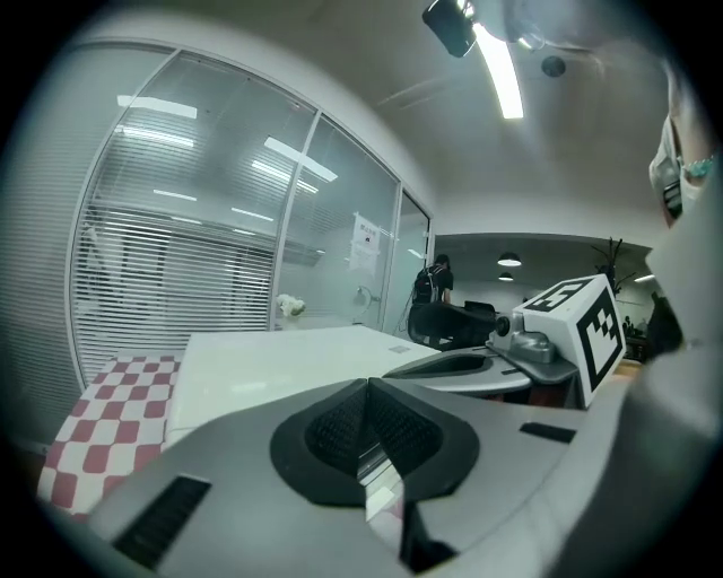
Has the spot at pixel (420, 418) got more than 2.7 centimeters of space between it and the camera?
yes
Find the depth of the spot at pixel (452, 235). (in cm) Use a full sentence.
From the viewpoint of this photo, the spot at pixel (452, 235) is 219.0 centimeters away.
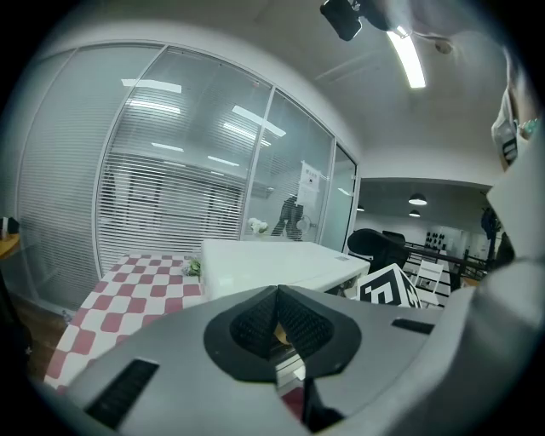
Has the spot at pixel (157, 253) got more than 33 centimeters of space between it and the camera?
yes
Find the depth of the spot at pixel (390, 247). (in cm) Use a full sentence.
From the viewpoint of this photo, the spot at pixel (390, 247) is 41.9 centimeters away.
